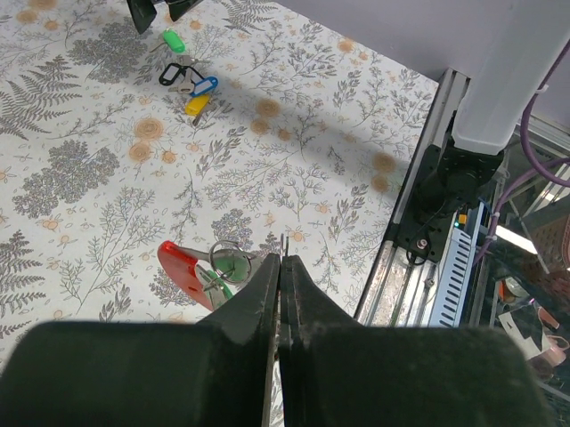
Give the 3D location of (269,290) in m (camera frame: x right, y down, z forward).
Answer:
(-0.005, 0.021, 0.099)

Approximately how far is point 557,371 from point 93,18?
34.17 inches

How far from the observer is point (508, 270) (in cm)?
50.7

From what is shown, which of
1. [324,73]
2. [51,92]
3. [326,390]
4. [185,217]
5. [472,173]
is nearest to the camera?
[326,390]

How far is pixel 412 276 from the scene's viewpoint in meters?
0.474

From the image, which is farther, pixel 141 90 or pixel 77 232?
pixel 141 90

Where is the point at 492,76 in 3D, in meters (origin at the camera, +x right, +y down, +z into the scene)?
(0.193, -0.133, 0.322)

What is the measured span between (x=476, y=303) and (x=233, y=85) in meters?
0.487

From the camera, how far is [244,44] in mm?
598

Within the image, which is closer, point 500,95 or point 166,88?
point 500,95

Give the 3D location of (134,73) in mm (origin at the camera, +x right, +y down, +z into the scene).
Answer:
(-236, -223, 528)

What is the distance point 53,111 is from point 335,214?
418 millimetres

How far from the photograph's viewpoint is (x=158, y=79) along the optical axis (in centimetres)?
53.2

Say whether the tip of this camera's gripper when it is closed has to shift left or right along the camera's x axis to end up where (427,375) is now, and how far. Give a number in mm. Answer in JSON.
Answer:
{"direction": "right", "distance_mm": 16}

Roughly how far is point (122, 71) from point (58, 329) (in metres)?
0.593

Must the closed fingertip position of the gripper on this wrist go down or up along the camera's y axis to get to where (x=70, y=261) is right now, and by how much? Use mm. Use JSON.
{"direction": "down", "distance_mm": 31}

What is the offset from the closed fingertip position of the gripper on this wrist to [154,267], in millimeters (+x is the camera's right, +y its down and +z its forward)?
(-156, 40, 265)

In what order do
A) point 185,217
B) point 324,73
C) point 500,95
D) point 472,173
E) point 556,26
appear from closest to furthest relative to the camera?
point 556,26 → point 500,95 → point 472,173 → point 185,217 → point 324,73

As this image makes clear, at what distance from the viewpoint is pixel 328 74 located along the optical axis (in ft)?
1.987

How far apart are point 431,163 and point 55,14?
64.6 cm

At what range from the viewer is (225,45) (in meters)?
0.588

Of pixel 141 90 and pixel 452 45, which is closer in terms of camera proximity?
pixel 141 90

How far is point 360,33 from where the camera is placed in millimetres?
692

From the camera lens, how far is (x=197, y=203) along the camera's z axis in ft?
1.506

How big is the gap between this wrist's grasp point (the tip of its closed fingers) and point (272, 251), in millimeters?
304

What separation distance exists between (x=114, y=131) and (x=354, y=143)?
355 millimetres

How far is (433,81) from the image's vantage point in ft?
2.138
